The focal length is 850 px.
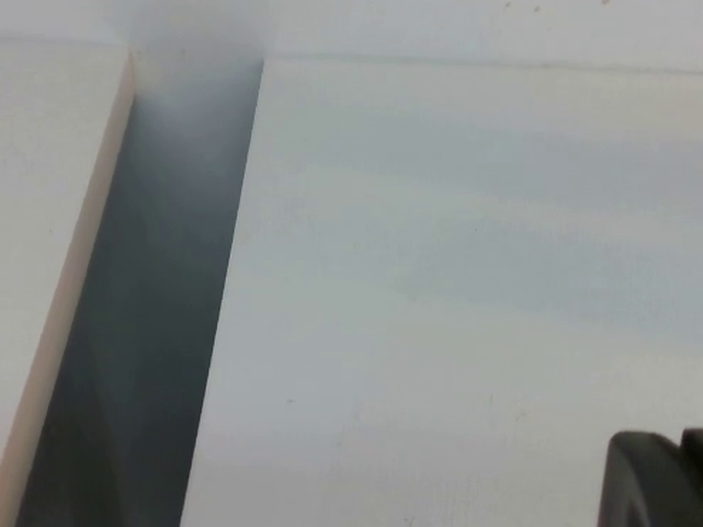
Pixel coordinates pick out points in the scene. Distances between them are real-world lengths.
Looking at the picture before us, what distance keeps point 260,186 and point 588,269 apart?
0.564 feet

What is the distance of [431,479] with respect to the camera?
300 millimetres

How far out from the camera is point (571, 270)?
40.1 centimetres

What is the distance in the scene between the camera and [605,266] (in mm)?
404

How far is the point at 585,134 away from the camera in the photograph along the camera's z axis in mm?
509

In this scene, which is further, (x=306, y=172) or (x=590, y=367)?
(x=306, y=172)

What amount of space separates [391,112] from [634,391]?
0.248 m

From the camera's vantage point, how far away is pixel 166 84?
0.601 meters

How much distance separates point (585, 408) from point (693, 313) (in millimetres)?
84

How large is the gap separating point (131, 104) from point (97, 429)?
0.335 m

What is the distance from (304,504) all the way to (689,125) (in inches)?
14.07

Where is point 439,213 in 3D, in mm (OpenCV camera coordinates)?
(45, -25, 436)

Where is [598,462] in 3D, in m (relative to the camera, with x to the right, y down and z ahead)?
(0.088, 0.071, 0.310)

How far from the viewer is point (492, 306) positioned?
37.8 cm

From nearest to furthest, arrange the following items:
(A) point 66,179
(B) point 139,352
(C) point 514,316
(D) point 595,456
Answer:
(D) point 595,456
(C) point 514,316
(A) point 66,179
(B) point 139,352

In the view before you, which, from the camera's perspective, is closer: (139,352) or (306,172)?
(306,172)

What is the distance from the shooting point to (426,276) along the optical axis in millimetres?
393

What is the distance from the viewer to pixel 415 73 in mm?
570

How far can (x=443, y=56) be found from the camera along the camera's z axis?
594 millimetres

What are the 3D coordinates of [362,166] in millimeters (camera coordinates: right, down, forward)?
(6, -53, 471)

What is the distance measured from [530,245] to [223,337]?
156 millimetres

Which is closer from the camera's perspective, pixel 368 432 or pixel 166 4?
pixel 368 432

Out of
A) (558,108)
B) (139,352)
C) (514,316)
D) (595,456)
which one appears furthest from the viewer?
(139,352)
